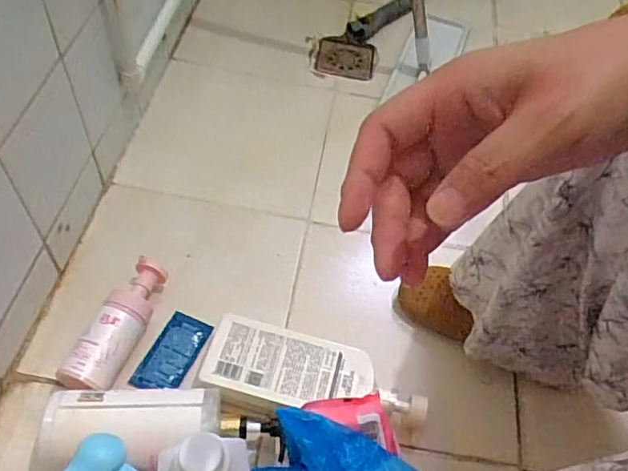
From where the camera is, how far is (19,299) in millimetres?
675

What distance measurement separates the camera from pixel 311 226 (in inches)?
33.34

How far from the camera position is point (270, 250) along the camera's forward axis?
832 mm

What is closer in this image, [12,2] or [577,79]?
[577,79]

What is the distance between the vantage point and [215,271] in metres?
0.801

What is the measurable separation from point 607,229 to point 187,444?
378 mm

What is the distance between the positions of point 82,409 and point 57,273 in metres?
0.240

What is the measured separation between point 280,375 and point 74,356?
230 millimetres

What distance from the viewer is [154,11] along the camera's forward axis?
3.064 ft

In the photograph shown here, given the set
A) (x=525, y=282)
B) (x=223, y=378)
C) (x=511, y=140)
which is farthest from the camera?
(x=223, y=378)

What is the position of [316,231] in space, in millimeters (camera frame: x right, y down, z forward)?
(3, -7, 837)

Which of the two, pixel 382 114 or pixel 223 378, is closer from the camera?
pixel 382 114

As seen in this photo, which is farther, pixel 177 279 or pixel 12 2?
pixel 177 279

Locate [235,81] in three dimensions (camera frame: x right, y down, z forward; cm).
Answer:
(-14.8, -29.3, 105.4)

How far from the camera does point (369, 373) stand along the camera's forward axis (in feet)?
2.142

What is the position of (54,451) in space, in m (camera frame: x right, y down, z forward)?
(-0.253, 0.211, 0.545)

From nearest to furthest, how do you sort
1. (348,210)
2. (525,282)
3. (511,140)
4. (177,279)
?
(511,140)
(348,210)
(525,282)
(177,279)

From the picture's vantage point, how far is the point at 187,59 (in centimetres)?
106.1

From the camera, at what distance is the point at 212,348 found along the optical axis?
649 millimetres

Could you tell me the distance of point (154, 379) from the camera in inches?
26.44

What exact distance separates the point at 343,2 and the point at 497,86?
1185 mm

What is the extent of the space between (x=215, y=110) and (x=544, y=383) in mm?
733

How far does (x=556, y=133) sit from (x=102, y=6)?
0.692m
